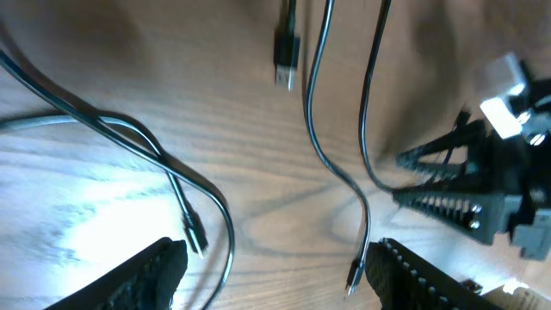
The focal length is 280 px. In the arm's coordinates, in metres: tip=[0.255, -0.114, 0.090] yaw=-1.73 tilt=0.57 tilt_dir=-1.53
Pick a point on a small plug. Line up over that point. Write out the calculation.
Small plug: pixel (194, 228)
Spot straight below the gripper: (190, 161)
Offset right in the picture: about -0.002 m
Offset up in the picture: about -0.048 m
Picture right, in the arm's axes = (cos(yaw), sin(yaw)) = (cos(-1.73), sin(-1.73)) = (-0.159, -0.987)
Picture up, in the arm's axes = (-sin(yaw), cos(yaw)) = (0.987, -0.159)
Move = offset right * picture right + offset up * picture up = -0.002 * (-0.159, -0.987) + (-0.048) * (0.987, -0.159) = (-0.047, 0.010) m
Target = tip + move = (0.255, -0.114) + (-0.047, 0.010) = (0.208, -0.104) m
Length of the move = sqrt((-0.047)^2 + 0.010^2) = 0.048 m
Already lined up (within 0.02 m)? 0.048 >= 0.02, so no
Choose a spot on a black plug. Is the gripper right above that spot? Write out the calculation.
Black plug: pixel (287, 41)
Spot straight below the gripper: (190, 161)
Offset right in the picture: about 0.067 m
Offset up in the picture: about 0.071 m
Picture right, in the arm's axes = (cos(yaw), sin(yaw)) = (cos(-1.73), sin(-1.73)) = (-0.159, -0.987)
Picture up, in the arm's axes = (-sin(yaw), cos(yaw)) = (0.987, -0.159)
Move = offset right * picture right + offset up * picture up = 0.067 * (-0.159, -0.987) + 0.071 * (0.987, -0.159) = (0.059, -0.077) m
Target = tip + move = (0.255, -0.114) + (0.059, -0.077) = (0.314, -0.191) m
Length of the move = sqrt(0.059^2 + (-0.077)^2) = 0.097 m
Lined up (within 0.02 m)? 0.097 >= 0.02, so no
